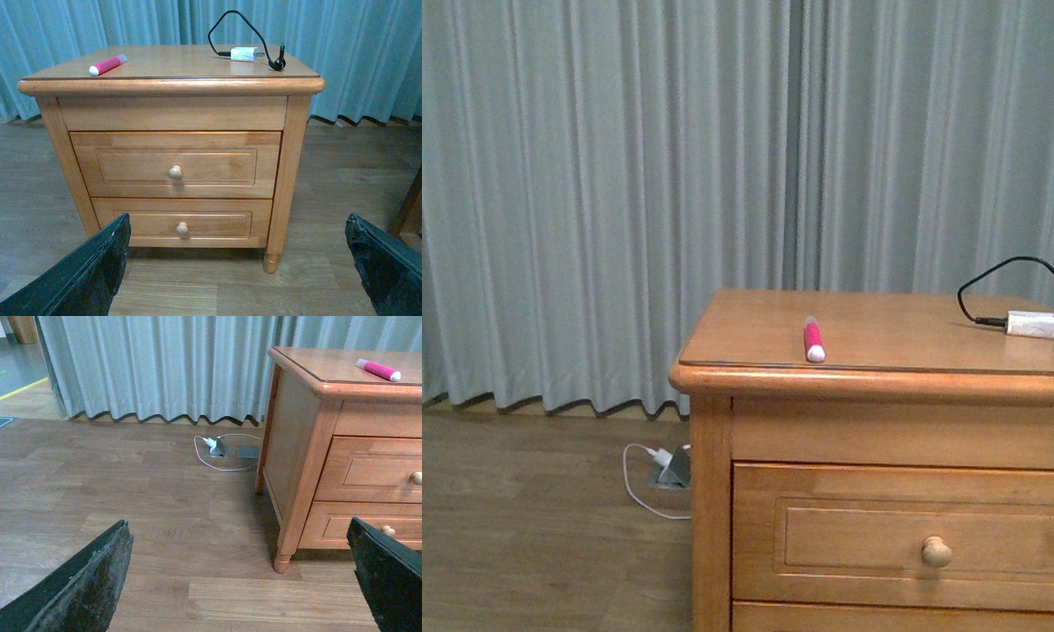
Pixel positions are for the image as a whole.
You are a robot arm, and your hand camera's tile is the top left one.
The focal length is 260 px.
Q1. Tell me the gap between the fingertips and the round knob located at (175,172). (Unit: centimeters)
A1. It's 37.9cm.

